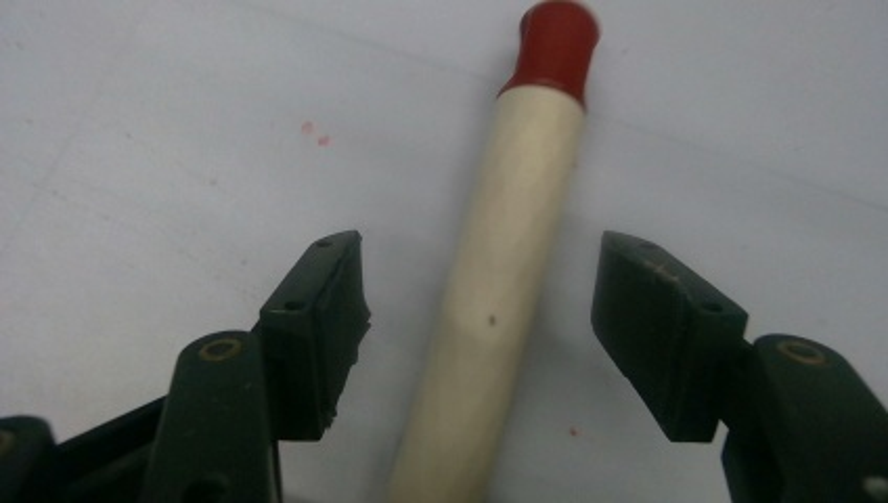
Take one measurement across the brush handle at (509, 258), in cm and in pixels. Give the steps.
True span ≈ 2.2 cm
Opposite edges: (460, 245), (545, 269)
Span in the image = √((545 - 460)² + (269 - 245)²) = 88 px
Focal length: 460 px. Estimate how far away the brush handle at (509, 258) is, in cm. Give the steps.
Depth = focal length · true span / span in the image = 460 · 2.2 / 88 = 11.5 cm
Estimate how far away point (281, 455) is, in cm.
11.4
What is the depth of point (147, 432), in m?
0.06
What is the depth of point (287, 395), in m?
0.07
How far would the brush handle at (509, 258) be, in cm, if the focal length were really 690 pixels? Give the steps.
Depth = focal length · true span / span in the image = 690 · 2.2 / 88 = 17.3 cm
